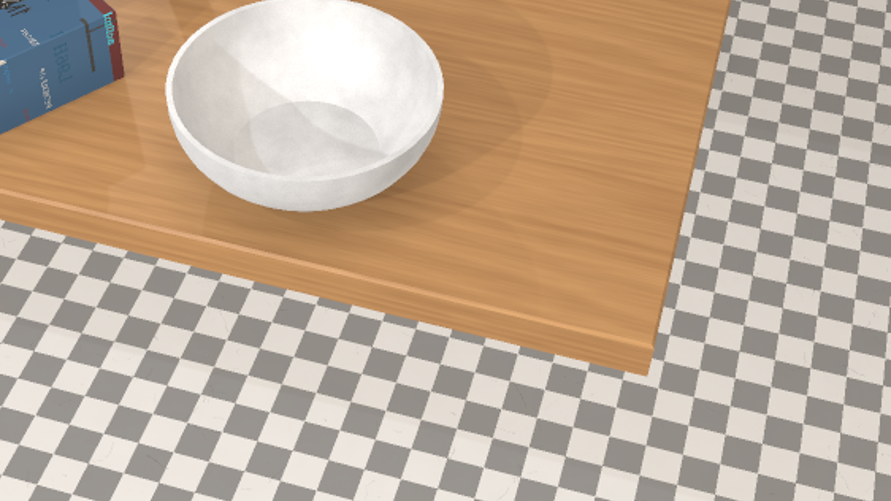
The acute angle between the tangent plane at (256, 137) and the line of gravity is 90 degrees.
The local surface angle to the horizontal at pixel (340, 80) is 42 degrees.
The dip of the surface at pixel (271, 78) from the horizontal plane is 43 degrees.
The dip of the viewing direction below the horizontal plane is 48 degrees.
